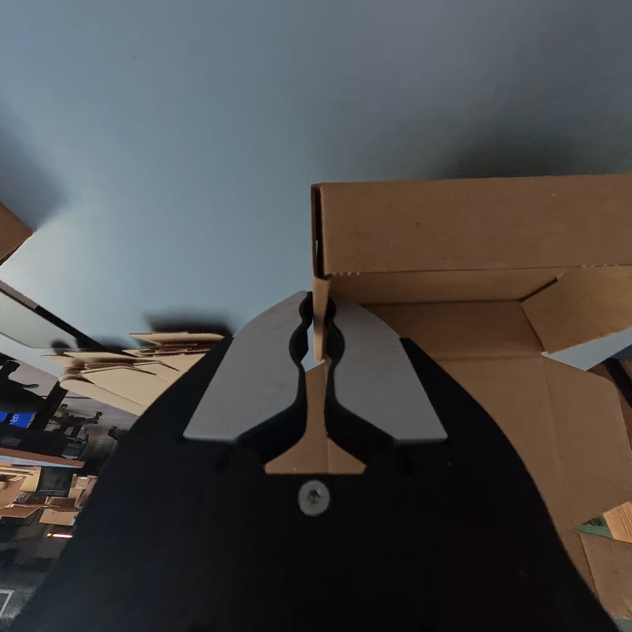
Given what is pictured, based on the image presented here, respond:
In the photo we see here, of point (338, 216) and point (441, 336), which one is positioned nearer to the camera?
point (338, 216)

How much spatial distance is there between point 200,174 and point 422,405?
0.160 m

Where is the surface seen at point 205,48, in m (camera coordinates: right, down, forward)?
(-0.045, -0.108, 0.107)

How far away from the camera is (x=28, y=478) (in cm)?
338.8

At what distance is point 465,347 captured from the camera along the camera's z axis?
172mm

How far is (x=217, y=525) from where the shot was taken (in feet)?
0.149

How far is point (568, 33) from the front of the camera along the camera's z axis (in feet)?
0.319

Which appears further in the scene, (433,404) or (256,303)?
(256,303)

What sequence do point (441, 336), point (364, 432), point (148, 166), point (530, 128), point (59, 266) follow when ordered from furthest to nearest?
point (59, 266) → point (441, 336) → point (148, 166) → point (530, 128) → point (364, 432)

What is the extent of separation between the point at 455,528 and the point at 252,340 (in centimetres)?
7.2

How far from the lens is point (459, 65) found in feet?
0.348

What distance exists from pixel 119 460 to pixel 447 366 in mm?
167

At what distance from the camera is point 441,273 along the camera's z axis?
0.152 meters

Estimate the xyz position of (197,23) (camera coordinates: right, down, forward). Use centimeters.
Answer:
(-4.6, -11.2, 10.2)

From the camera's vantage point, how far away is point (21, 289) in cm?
24.9

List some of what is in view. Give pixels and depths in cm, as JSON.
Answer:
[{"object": "brown cardboard box", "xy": [472, 307], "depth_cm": 18.4}, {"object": "grey table", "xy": [205, 171], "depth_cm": 14.8}]

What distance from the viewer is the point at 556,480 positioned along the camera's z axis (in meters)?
0.148

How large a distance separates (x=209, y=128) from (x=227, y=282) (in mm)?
114
